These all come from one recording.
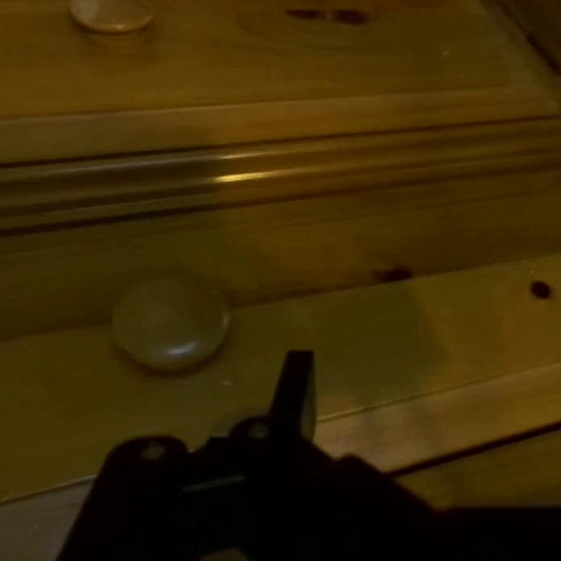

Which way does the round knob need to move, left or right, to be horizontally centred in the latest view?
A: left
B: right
B
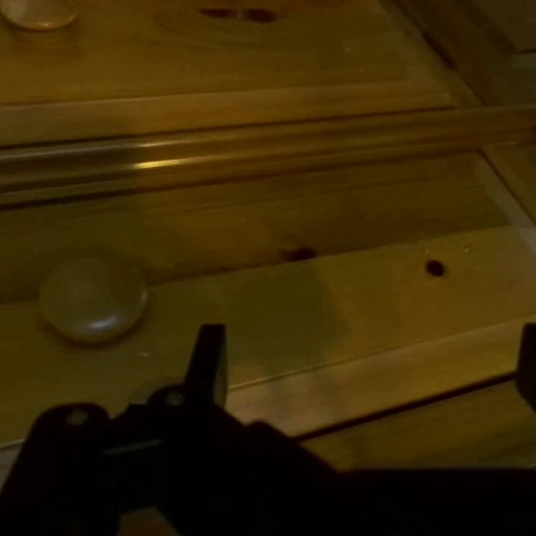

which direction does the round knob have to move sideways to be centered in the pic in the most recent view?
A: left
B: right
B
